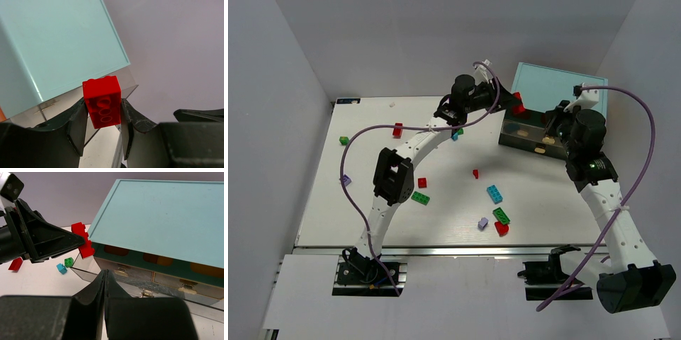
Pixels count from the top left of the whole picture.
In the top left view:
(1) From where the camera sits, does the red lego at (102, 99) lie nearer than the teal cabinet at (63, 45)?
1) Yes 2) No
Solution: 1
(2) Give the depth of pixel (207, 23) relative to the camera.
1) 4.13 m 2) 1.92 m 3) 0.89 m 4) 0.41 m
Solution: 4
(3) Estimate the camera's range to pixel (189, 99).
1) 0.55 m 2) 0.94 m 3) 2.70 m 4) 1.59 m
Solution: 1
(4) What's the z-distance of pixel (204, 47) from the camera?
1) 0.45 m 2) 0.25 m
Solution: 1
(5) please estimate depth for pixel (176, 45)
1) 0.47 m 2) 0.96 m
Solution: 1
(6) Find the depth of pixel (183, 36).
1) 0.45 m 2) 0.73 m 3) 0.17 m 4) 0.28 m
Solution: 1
(7) Along the viewing direction, how far away is pixel (33, 8)?
1) 0.10 m 2) 0.17 m
Solution: 2
